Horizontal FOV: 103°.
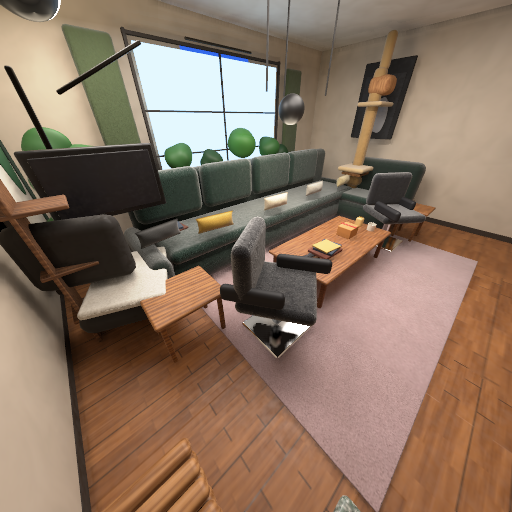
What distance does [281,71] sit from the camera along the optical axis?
12.517 feet

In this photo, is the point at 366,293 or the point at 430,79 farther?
the point at 430,79

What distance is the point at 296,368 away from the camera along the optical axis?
1.625 m

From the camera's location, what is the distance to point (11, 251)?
1.344 meters

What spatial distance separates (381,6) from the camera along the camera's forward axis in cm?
255.3

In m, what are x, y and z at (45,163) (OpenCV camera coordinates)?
(-1.599, -0.703, 1.539)

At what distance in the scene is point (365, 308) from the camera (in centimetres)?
213.5

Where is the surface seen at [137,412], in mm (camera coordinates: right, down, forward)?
(-821, 1084, 1404)

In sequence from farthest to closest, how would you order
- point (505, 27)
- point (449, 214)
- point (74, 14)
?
point (449, 214)
point (505, 27)
point (74, 14)

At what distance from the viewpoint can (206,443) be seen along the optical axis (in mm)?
1267

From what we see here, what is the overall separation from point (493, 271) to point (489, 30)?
3213 millimetres

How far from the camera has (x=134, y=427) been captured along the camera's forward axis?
4.381 feet

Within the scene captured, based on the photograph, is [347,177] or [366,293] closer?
[366,293]

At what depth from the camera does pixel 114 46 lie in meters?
2.317

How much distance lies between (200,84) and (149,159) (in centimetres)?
182.3

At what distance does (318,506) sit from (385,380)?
0.897 m

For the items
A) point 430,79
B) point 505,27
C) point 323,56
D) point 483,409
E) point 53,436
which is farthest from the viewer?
point 323,56

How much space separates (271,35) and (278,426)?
5.262 meters

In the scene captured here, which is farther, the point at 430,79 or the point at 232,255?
the point at 430,79

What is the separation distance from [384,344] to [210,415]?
1.536 meters

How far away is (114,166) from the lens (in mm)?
1819

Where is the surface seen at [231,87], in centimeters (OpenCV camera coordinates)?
(-39.0, -268.2, 322.4)

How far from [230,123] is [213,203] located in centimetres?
162.2
